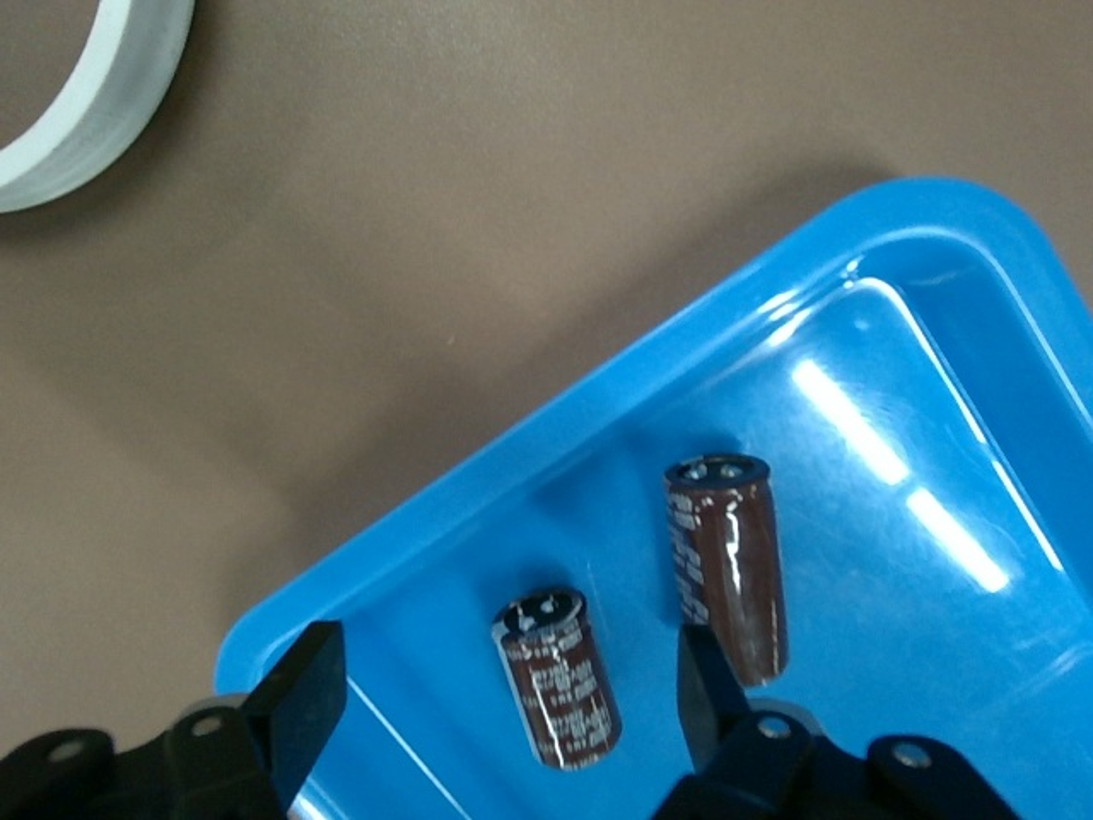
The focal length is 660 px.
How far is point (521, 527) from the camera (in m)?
0.210
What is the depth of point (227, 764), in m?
0.094
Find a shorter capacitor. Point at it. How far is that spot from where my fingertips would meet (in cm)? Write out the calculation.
Where the fingertips would meet: pixel (510, 667), depth ≈ 16.4 cm
Shorter capacitor: pixel (559, 680), depth ≈ 19.0 cm
Forward = object depth − fingertip depth = 19.0 − 16.4 = 2.6 cm
Right of the fingertips ≈ 1.2 cm
Down from the fingertips ≈ 1.4 cm
Straight-line distance = √(forward² + right² + down²) = √(2.6² + 1.2² + 1.4²) = 3.2 cm
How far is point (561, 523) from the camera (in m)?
0.209
